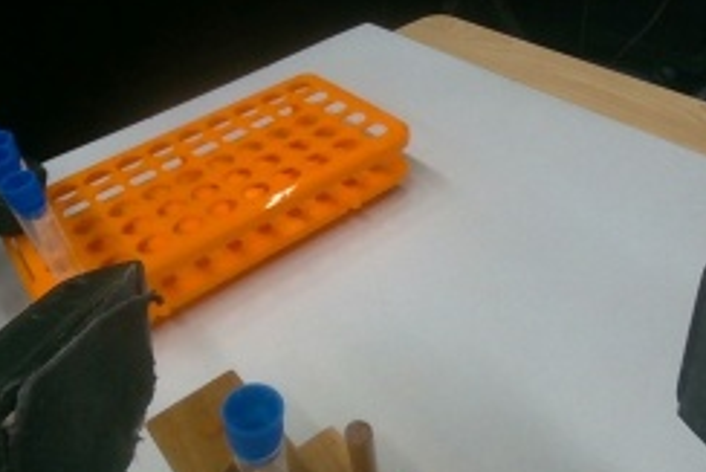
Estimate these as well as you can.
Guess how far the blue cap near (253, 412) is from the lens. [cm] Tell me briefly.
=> The camera is separated from the blue cap near (253, 412) by 16.4 centimeters.
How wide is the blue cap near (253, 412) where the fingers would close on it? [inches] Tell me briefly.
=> For the blue cap near (253, 412), the width is 0.6 inches.
